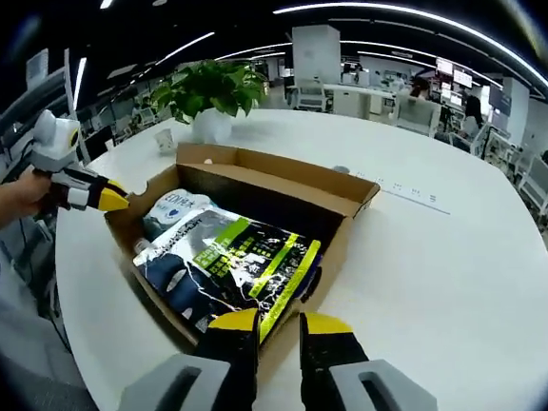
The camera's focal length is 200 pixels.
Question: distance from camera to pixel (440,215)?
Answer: 0.279 metres

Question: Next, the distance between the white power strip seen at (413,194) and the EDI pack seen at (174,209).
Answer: 0.423 metres

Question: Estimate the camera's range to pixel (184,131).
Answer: 0.915 metres

